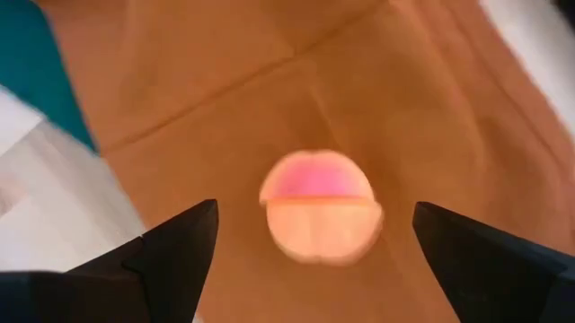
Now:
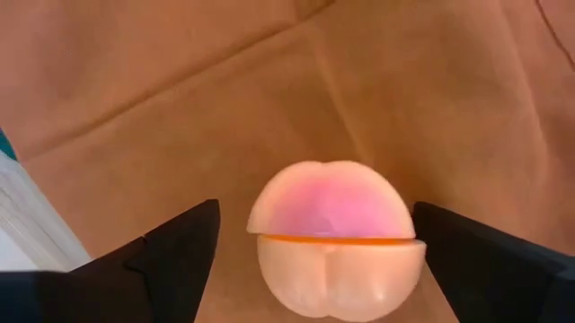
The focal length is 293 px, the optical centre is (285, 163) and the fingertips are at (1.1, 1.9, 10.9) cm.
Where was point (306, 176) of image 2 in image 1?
[300, 160]
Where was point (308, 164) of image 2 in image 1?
[301, 152]
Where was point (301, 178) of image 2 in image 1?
[296, 162]
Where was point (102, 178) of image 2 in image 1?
[159, 168]
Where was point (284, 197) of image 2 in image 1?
[284, 173]
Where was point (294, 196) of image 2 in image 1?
[291, 172]
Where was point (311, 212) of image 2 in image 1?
[302, 181]
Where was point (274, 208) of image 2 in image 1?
[277, 183]
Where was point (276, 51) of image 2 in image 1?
[280, 77]
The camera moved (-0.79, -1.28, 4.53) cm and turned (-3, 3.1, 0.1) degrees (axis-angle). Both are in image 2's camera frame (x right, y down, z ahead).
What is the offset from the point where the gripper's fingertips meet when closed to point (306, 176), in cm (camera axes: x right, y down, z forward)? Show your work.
Same point in image 1: (300, 160)
Lens distortion: small
Corrected for the turn = (300, 160) rotated by (3, -3.1, -0.1) degrees = (284, 145)
Shift in y = 145 - 176 = -31 px
Pixels from centre = 145 - 163 = -18 px
Depth = (focal length * move down - pixels from centre * move ahead) / shift = (293 * (-1.28) - (-18) * 4.53) / (-31) = (-375.04 - (-81.54)) / (-31) = -293.5 / (-31) = 9.5 cm
Right of the camera = (x - centre x) * depth / focal length = (306 - 285) * 9.5 / 293 = 0.7 cm
Down from the camera = (y - centre y) * depth / focal length = (176 - 163) * 9.5 / 293 = 0.4 cm
Offset = (right, down, depth) - fingertips = (0.7, 0.4, 9.5) - (1.1, 1.9, 10.9) = (-0.4, -1.5, -1.4) cm
Between the fingers? no
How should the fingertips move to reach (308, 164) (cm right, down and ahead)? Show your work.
Same point in image 1: (301, 152)
Lens distortion: small
Corrected for the turn = (301, 152) rotated by (3, -3.1, -0.1) degrees = (285, 137)
Shift in y = 137 - 164 = -27 px
Pixels from centre = 137 - 163 = -26 px
Depth = (focal length * move down - pixels from centre * move ahead) / shift = (293 * (-1.28) - (-26) * 4.53) / (-27) = (-375.04 - (-117.78)) / (-27) = -257.26 / (-27) = 9.5 cm
Right of the camera = (x - centre x) * depth / focal length = (308 - 285) * 9.5 / 293 = 0.7 cm
Down from the camera = (y - centre y) * depth / focal length = (164 - 163) * 9.5 / 293 = 0.0 cm
Offset = (right, down, depth) - fingertips = (0.7, 0.0, 9.5) - (1.1, 1.9, 10.9) = (-0.4, -1.9, -1.4) cm
Between the fingers? no
